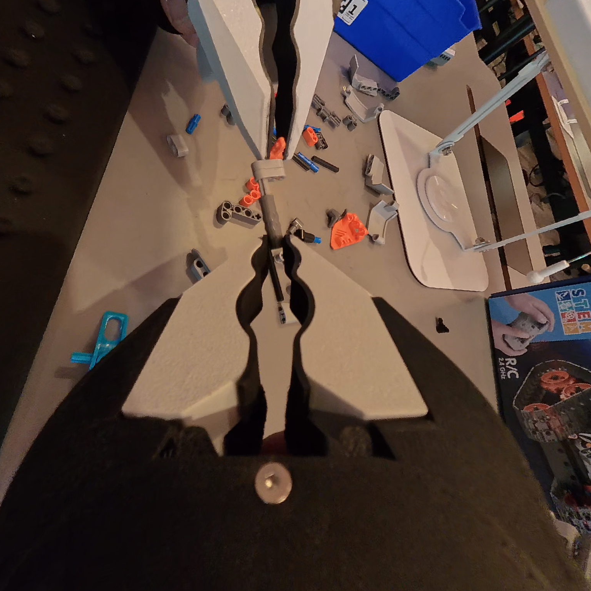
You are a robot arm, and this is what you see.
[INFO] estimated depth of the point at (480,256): 42.5 centimetres
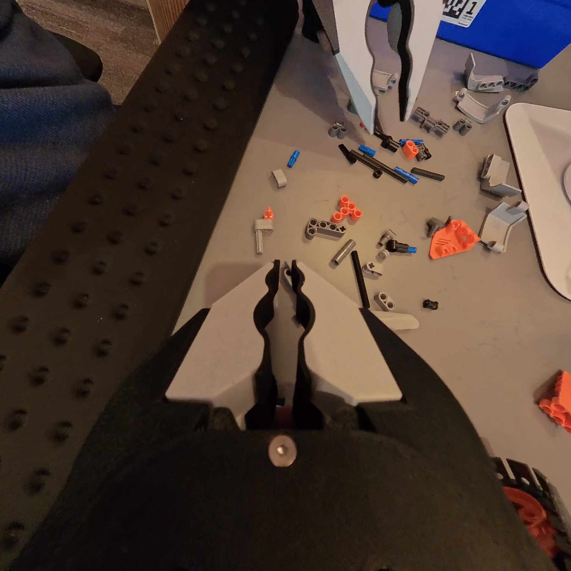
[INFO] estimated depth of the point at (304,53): 25.0 centimetres
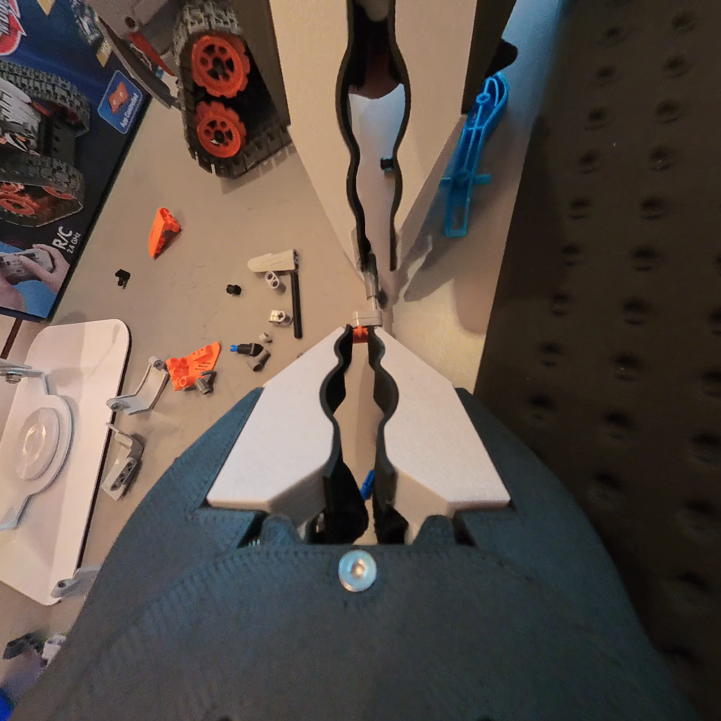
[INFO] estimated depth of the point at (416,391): 9.3 centimetres
